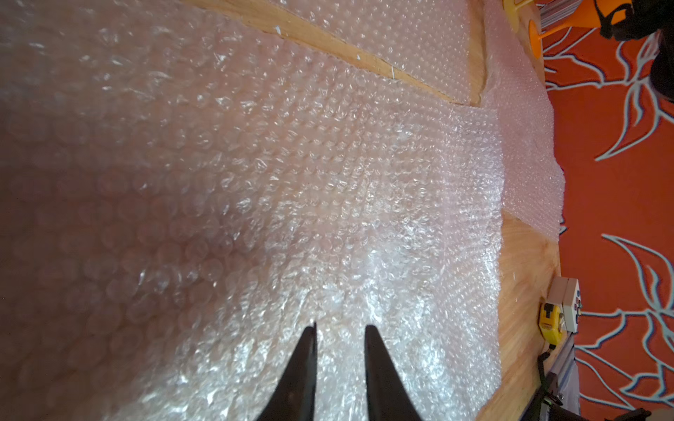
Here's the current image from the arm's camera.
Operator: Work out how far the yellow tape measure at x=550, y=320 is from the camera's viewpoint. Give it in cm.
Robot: 39.7
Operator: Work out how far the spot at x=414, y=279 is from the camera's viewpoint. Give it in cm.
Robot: 19.9
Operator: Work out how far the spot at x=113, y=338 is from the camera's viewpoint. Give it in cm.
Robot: 9.0
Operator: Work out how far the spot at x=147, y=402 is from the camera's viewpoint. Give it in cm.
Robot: 9.5
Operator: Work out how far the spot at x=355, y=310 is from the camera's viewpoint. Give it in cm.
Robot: 16.2
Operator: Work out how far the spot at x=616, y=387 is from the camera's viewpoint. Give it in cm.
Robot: 53.1
